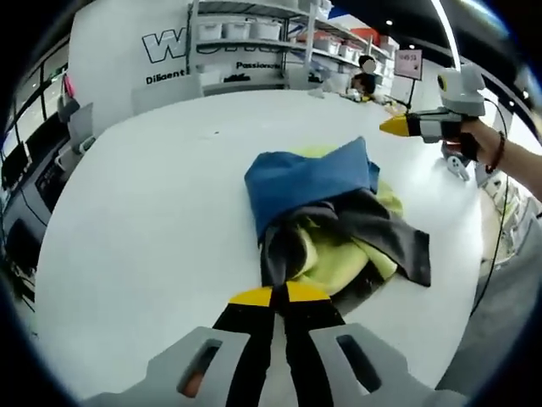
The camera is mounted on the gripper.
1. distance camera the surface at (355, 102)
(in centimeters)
Estimated at 98.8 centimeters.
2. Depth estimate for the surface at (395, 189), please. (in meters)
It's 0.275 meters away.
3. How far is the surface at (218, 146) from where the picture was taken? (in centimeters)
Estimated at 33.2 centimeters.
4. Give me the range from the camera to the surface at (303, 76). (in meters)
Estimated at 1.742 meters.
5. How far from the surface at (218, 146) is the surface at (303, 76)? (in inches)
approx 80.2 inches
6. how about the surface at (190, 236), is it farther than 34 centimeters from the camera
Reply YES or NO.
NO
